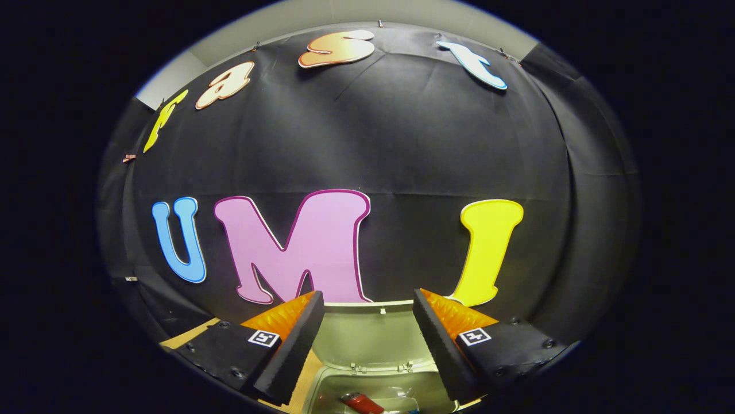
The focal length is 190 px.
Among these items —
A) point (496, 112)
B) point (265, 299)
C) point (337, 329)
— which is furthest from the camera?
point (265, 299)

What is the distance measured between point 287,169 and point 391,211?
20.6 cm

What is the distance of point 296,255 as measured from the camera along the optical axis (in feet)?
1.060

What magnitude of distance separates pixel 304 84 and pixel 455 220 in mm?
447

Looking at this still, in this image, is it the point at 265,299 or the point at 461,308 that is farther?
the point at 265,299

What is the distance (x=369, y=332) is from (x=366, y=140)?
32.0 centimetres

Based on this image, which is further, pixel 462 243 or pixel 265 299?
pixel 265 299

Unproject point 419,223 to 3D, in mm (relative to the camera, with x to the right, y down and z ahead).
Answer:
(91, 20, 312)

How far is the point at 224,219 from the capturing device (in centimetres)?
31.3

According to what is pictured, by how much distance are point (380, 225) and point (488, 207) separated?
210 mm

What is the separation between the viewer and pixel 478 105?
28.0cm

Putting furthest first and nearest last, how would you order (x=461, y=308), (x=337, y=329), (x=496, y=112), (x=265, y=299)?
(x=265, y=299)
(x=496, y=112)
(x=337, y=329)
(x=461, y=308)

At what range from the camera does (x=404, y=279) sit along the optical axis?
330 mm

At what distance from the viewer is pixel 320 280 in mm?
332

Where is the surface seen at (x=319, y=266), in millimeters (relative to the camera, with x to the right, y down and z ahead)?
(-89, 114, 327)

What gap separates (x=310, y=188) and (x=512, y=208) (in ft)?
1.306

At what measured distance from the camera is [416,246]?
1.046ft

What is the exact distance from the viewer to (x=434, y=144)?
294 millimetres

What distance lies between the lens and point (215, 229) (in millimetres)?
318

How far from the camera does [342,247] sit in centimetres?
32.1

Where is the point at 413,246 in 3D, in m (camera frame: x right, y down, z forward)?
(0.083, 0.069, 0.319)

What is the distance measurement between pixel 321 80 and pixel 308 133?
15.9cm
